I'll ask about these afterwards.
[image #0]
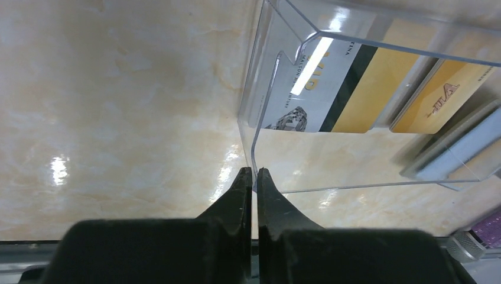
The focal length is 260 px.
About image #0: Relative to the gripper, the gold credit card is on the right.
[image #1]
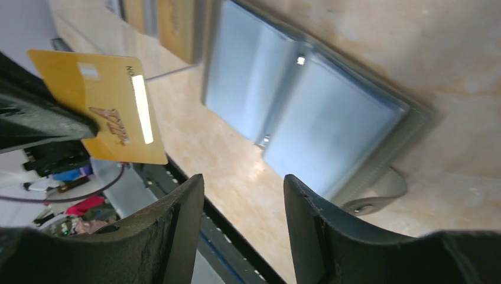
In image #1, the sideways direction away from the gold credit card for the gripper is right.
